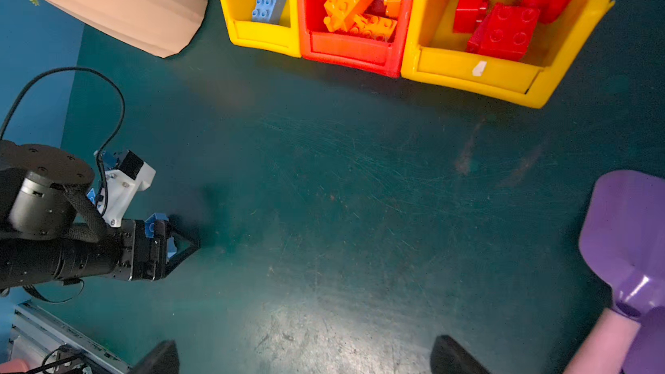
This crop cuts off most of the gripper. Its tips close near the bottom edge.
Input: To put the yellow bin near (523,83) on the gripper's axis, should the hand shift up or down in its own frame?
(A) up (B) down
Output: (A) up
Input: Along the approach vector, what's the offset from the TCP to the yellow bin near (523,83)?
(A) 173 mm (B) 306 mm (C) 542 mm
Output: (A) 173 mm
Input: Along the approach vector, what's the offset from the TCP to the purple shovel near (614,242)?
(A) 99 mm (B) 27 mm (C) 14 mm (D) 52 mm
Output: (A) 99 mm
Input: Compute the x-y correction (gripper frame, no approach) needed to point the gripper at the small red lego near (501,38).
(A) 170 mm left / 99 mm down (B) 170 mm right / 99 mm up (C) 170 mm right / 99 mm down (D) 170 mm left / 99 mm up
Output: (B) 170 mm right / 99 mm up
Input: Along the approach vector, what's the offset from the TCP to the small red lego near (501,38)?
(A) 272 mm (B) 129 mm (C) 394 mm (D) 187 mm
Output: (D) 187 mm
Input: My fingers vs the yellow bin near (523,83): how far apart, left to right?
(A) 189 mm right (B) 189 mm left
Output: (A) 189 mm right
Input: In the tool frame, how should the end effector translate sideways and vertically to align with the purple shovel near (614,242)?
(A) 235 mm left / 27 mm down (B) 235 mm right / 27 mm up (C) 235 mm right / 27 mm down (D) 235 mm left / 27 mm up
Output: (C) 235 mm right / 27 mm down
